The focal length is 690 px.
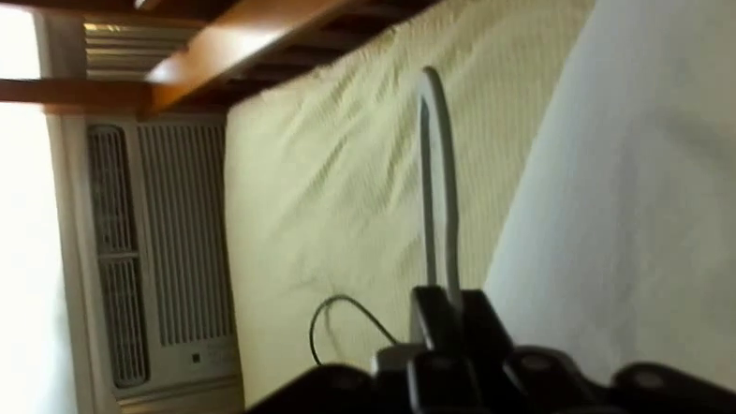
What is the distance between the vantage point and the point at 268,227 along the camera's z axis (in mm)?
939

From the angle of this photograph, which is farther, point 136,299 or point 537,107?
point 136,299

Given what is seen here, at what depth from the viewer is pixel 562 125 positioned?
0.368m

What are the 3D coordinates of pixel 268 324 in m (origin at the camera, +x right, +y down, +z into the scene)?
(-0.150, 0.177, 1.015)

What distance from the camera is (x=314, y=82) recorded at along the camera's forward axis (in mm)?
802

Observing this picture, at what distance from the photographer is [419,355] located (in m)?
0.132

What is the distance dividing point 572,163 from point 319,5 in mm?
368

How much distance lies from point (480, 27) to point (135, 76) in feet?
2.000

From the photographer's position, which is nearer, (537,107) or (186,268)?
(537,107)

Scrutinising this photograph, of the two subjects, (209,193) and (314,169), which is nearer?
(314,169)

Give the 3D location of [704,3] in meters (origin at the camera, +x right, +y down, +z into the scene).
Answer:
(0.140, -0.084, 0.301)

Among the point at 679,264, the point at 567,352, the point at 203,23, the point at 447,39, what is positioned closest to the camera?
the point at 679,264

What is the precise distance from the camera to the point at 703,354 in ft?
0.941

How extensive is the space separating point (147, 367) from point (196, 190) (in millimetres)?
316

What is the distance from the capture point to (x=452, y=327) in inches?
5.73

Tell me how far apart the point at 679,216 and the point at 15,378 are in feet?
3.383

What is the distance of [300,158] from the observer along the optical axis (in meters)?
0.841

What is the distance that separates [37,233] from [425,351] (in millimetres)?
1019

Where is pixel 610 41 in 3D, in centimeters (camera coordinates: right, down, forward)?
(11.6, -7.9, 34.2)

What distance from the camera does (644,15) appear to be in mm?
327

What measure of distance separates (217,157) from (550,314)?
2.767 ft

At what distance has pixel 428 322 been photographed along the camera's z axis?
14.9 cm

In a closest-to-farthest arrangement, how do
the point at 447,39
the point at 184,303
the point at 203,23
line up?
1. the point at 447,39
2. the point at 203,23
3. the point at 184,303
